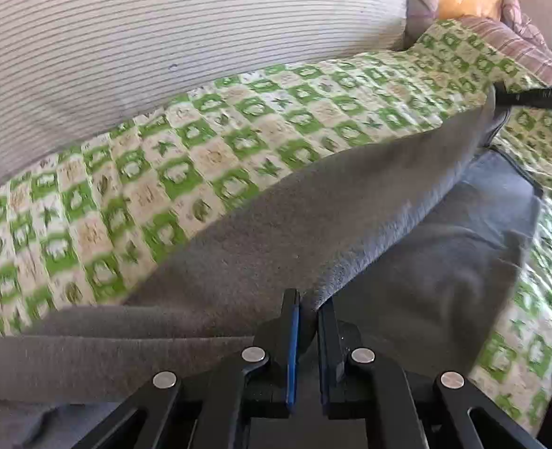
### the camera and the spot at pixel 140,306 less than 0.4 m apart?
Yes.

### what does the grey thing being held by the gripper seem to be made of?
soft fabric

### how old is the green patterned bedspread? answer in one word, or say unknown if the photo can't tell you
unknown

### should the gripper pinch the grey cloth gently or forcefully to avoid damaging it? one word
gently

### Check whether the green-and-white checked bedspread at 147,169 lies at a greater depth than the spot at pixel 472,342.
Yes.

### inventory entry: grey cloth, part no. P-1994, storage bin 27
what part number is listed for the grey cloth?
part no. P-1994

